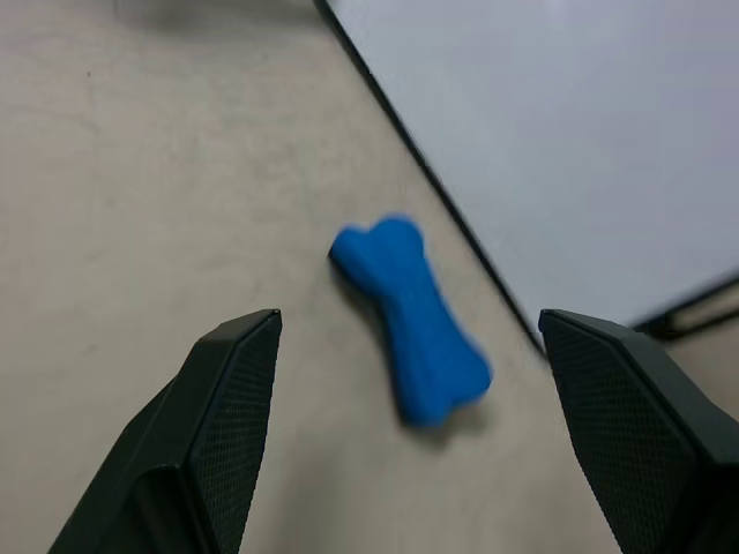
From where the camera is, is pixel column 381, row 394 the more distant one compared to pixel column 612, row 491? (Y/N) Y.
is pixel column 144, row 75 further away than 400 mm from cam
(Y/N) N.
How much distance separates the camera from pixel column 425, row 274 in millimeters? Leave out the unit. 221
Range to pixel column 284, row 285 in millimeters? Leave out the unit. 190
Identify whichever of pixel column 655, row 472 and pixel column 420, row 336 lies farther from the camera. pixel column 420, row 336
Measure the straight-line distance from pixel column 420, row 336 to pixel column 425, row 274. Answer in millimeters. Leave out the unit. 35
